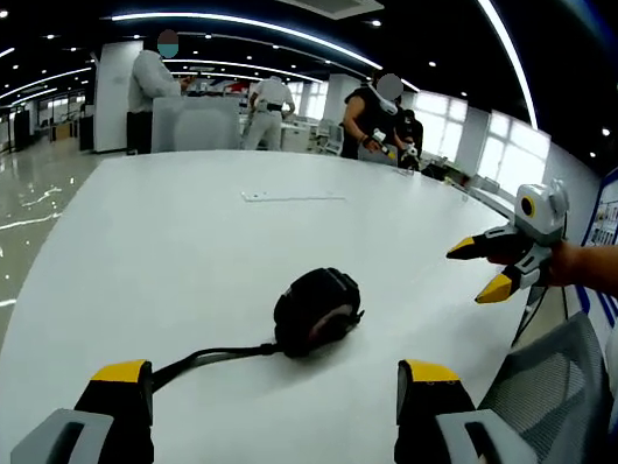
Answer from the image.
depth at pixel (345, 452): 5.8 in.
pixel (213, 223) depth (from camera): 17.5 in.
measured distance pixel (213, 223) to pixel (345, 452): 16.7 in.
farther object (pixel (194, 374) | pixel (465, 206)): Pixel (465, 206).
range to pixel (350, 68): 189.2 in.
